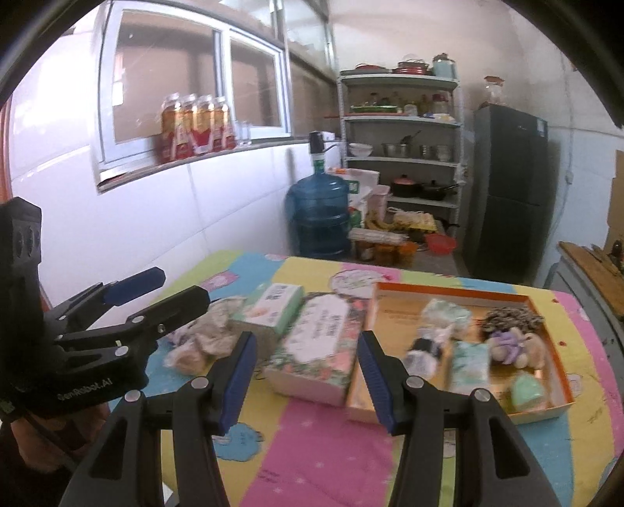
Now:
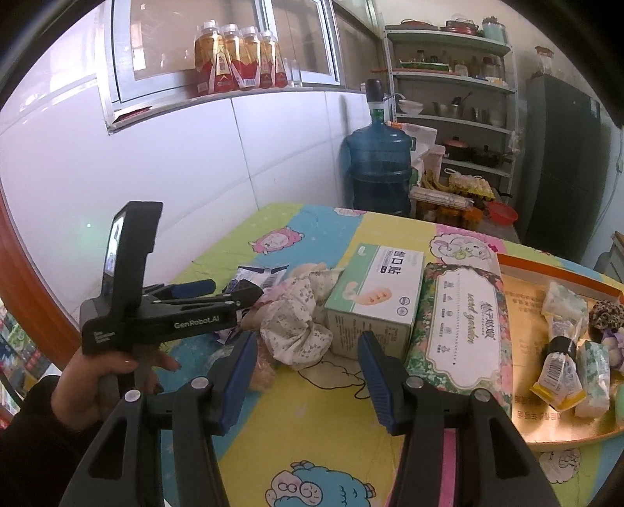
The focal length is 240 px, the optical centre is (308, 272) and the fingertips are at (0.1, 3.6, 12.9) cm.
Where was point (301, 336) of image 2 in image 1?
[219, 337]
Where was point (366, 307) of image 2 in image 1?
[252, 318]
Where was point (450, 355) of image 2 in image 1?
[297, 345]
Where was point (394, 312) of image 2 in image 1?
[266, 321]
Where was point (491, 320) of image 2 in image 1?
[336, 325]
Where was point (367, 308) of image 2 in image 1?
[253, 319]
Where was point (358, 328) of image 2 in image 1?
[249, 331]
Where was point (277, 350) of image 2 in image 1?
[204, 345]
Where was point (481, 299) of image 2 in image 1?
[333, 313]
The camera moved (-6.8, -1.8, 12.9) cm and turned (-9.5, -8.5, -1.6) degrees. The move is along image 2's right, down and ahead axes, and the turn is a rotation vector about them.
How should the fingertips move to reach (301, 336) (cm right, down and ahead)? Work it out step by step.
In image 1: (219, 337)
Lens distortion: too large to triangulate
Estimated depth ≈ 18.4 cm
Right of the camera = (x − centre x) × depth ÷ focal length = (301 − 308) × 18.4 ÷ 240 = -0.5 cm
Down from the camera = (y − centre y) × depth ÷ focal length = (336 − 272) × 18.4 ÷ 240 = 4.9 cm
Offset = (right, down, depth) − fingertips = (-0.5, 4.9, 18.4) − (0.1, 3.6, 12.9) = (-0.6, 1.3, 5.5) cm
Between the fingers? no
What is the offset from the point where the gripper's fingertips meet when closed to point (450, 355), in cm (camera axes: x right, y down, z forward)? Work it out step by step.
In image 1: (297, 345)
Lens distortion: too large to triangulate
Estimated depth ≈ 13.0 cm
Right of the camera ≈ 9.3 cm
Down from the camera ≈ 5.5 cm
Offset = (right, down, depth) − fingertips = (9.3, 5.5, 13.0) − (0.1, 3.6, 12.9) = (9.2, 1.9, 0.1) cm
Between the fingers? no
